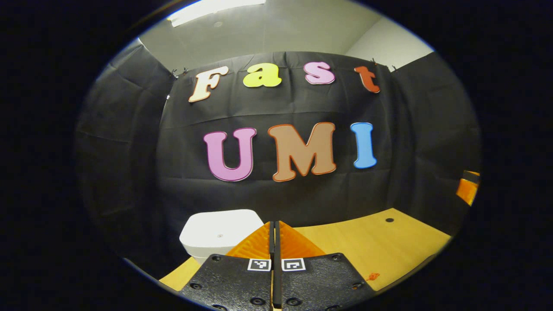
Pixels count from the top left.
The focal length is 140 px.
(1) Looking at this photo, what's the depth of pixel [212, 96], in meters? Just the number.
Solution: 0.692
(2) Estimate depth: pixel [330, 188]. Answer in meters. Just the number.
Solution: 0.658
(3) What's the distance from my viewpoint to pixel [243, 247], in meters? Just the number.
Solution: 0.085
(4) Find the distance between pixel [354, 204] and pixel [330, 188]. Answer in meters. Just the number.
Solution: 0.207
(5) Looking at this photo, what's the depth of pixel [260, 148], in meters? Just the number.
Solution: 0.660
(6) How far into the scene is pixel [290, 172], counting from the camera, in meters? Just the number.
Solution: 0.648
